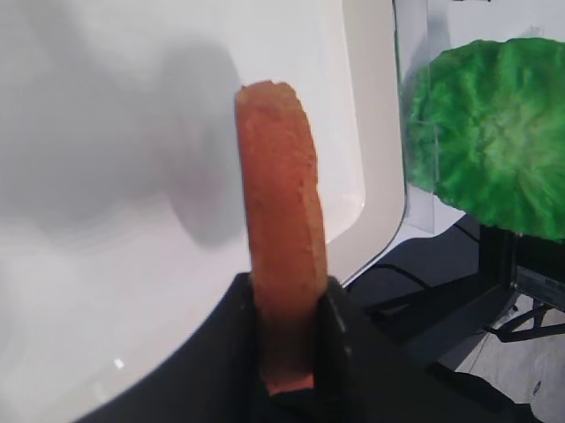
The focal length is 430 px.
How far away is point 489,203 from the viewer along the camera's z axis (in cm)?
27.3

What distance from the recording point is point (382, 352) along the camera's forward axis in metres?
0.08

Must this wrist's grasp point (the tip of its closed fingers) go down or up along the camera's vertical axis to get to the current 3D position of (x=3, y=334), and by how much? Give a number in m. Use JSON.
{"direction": "down", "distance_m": 0.025}

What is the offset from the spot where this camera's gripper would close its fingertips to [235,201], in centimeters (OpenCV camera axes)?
(-2.5, -2.3, 9.0)

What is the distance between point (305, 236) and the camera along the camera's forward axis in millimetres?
94

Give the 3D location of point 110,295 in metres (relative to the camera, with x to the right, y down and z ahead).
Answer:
(-0.073, 0.044, 0.185)

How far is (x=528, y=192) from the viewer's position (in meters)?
0.25

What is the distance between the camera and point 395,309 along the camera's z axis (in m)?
0.49

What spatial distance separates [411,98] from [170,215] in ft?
0.53

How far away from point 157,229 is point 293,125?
0.377 feet

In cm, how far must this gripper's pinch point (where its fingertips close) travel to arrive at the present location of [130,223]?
8.9

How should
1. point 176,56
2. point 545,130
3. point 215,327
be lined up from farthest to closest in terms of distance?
point 545,130 > point 176,56 > point 215,327

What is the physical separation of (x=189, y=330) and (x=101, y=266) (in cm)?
6.2

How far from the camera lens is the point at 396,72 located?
21.8 centimetres

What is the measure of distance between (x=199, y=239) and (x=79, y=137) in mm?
72

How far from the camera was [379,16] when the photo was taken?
20.8 centimetres

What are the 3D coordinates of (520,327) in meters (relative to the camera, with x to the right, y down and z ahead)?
(0.266, 0.153, 0.490)

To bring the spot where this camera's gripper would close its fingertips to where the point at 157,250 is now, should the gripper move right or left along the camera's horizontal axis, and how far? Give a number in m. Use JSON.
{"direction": "left", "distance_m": 0.057}

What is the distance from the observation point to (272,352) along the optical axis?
0.335 ft

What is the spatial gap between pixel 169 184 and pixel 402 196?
0.14 metres

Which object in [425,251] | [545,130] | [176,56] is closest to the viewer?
[176,56]

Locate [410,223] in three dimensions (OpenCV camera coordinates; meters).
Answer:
(0.087, 0.022, 0.296)

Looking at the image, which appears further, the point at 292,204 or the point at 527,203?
the point at 527,203

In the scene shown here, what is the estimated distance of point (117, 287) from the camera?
18.6 centimetres

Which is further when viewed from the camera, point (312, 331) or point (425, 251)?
point (425, 251)

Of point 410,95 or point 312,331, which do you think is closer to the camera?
point 312,331

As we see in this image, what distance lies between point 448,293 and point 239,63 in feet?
1.27
